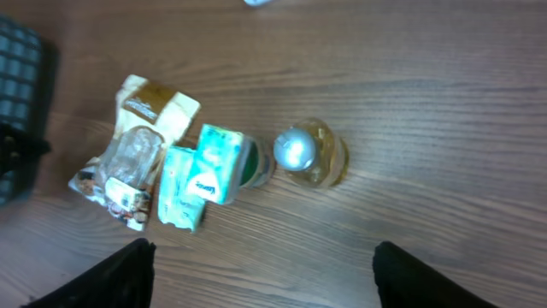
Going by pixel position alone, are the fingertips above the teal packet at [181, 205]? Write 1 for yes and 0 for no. 0
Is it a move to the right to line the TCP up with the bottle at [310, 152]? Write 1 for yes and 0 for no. 1
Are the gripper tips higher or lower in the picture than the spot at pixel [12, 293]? higher
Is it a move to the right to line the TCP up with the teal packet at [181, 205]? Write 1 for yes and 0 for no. 0
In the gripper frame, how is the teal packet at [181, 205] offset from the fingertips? left by 0.128 m, down by 0.160 m and forward by 0.253 m
